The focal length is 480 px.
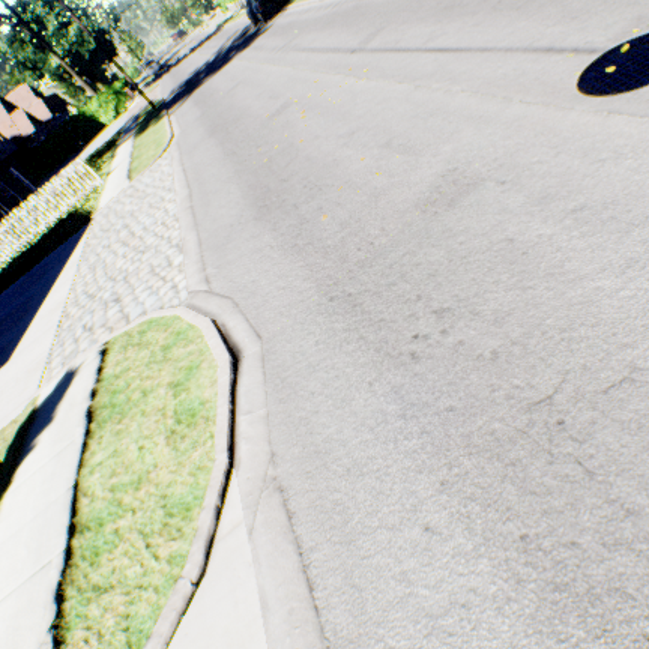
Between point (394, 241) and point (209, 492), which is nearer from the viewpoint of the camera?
point (209, 492)

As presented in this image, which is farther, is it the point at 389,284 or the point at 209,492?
the point at 389,284

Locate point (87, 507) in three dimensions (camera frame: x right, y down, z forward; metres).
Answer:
(-2.29, 1.77, 5.00)

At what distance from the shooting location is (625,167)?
12.1ft

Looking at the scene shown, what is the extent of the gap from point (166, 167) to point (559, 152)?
1318 centimetres

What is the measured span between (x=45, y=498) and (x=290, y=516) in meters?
3.55

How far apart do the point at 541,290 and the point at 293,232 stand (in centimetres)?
389

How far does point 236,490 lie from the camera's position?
4.01 m

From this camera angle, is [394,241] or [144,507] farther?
[394,241]

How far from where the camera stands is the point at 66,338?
9.30m

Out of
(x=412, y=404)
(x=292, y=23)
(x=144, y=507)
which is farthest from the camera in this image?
(x=292, y=23)

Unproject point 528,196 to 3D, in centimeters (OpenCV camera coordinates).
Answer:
(187, -118, 420)

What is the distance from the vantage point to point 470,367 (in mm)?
3379

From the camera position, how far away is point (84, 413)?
647 cm

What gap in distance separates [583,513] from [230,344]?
13.4 feet

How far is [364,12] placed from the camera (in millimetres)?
13761

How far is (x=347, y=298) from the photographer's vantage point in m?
4.84

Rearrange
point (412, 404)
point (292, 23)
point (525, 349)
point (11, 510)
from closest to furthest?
point (525, 349) → point (412, 404) → point (11, 510) → point (292, 23)

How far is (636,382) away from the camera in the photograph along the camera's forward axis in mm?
2622

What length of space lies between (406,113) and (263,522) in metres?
5.98

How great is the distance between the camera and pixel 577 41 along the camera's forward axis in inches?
215

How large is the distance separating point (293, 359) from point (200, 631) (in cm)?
222

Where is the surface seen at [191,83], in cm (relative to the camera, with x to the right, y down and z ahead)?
(-784, -1448, 2870)
